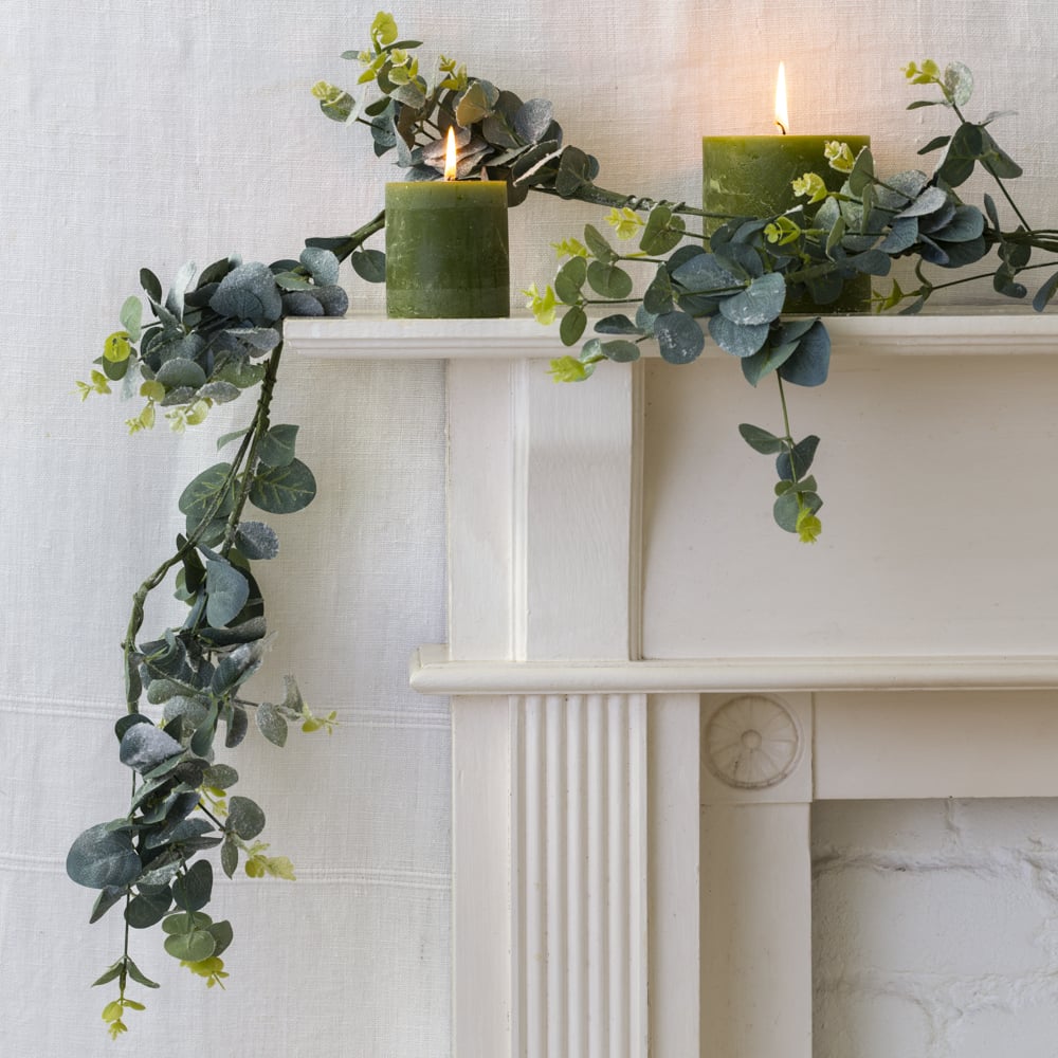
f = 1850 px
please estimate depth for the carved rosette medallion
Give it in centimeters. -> 118.4 centimeters
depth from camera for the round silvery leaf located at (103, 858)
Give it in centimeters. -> 108.9 centimeters
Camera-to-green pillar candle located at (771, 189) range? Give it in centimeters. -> 105.2 centimeters
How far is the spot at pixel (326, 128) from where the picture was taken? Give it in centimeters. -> 115.9 centimeters
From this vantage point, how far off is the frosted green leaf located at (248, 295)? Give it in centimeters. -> 108.5 centimeters
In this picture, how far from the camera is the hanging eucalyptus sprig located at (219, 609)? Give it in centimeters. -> 110.6 centimeters
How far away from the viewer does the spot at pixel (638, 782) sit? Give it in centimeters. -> 112.8 centimeters
